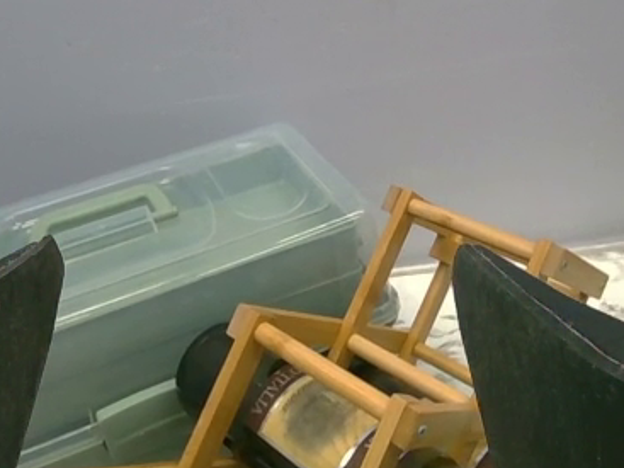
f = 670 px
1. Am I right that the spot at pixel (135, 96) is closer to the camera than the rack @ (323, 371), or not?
No.
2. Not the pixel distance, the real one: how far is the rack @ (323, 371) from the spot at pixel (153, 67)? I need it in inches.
Estimated: 15.1 in.
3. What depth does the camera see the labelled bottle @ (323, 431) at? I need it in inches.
Roughly 15.4 in from the viewpoint.
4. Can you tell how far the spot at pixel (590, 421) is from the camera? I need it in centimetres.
It's 8.7 cm away.
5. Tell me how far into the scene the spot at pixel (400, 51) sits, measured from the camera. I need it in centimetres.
It's 63.7 cm away.
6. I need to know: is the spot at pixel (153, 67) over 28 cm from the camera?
Yes.
